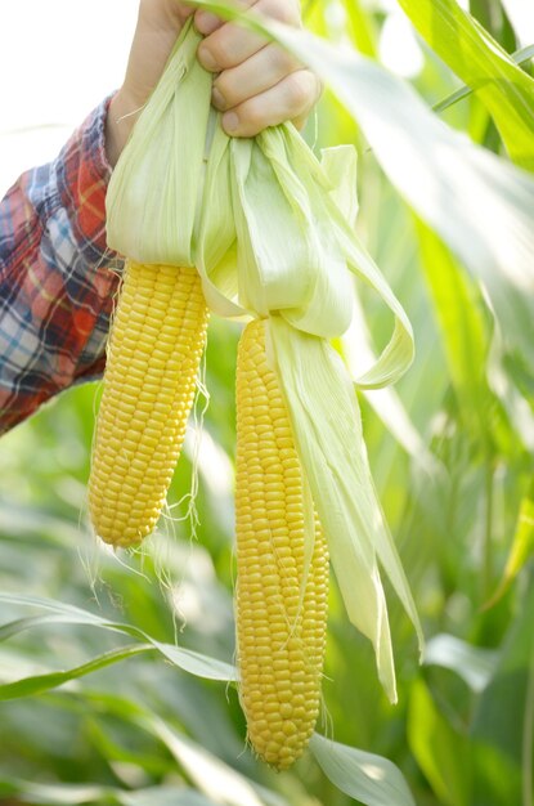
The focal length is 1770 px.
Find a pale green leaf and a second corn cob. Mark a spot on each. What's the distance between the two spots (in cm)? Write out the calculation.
Pale green leaf: pixel (340, 484), depth ≈ 80.9 cm
Second corn cob: pixel (274, 571), depth ≈ 81.7 cm
Offset across the image ≈ 5.0 cm
Depth offset = 81.7 - 80.9 = 0.8 cm
Total distance = √(offset across the image² + depth offset²) = √(5.0² + 0.8²) = 5.1 cm
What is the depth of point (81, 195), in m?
1.031
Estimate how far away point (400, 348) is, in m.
0.872
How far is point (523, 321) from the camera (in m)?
0.624
